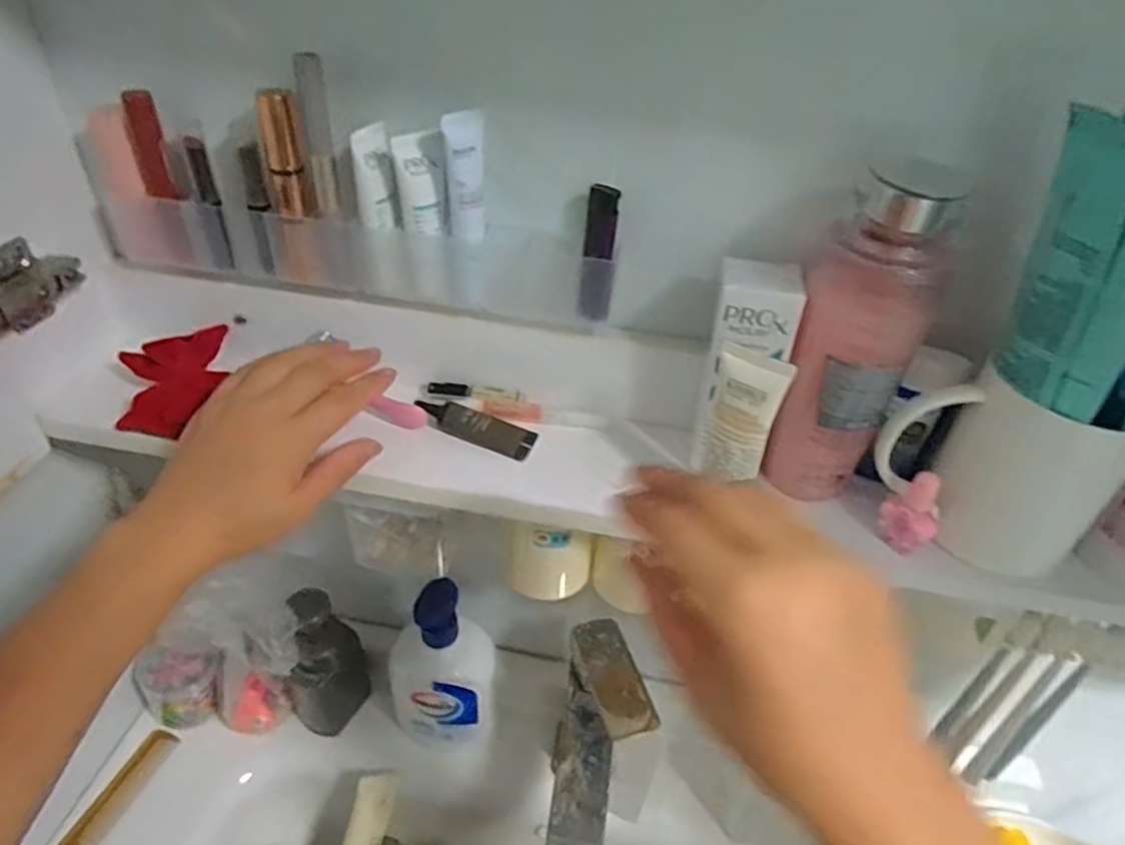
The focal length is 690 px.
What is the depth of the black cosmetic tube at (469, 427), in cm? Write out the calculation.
Endpoints: (414, 403), (532, 448)
True size ≈ 7.9 cm
Apparent size = √((532 - 414)² + (448 - 403)²) = 126 px
Depth = focal length · true size / apparent size = 690 · 7.9 / 126 = 43.3 cm
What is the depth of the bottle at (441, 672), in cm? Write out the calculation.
Endpoints: (444, 576), (444, 744)
True size ≈ 14.2 cm
Apparent size = 744 - 576 = 168 px
Depth = focal length · true size / apparent size = 690 · 14.2 / 168 = 58.3 cm
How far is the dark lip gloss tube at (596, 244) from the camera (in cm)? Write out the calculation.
Endpoints: (606, 185), (593, 322)
True size ≈ 8.0 cm
Apparent size = √((606 - 593)² + (322 - 185)²) = 138 px
Depth = focal length · true size / apparent size = 690 · 8.0 / 138 = 40.0 cm
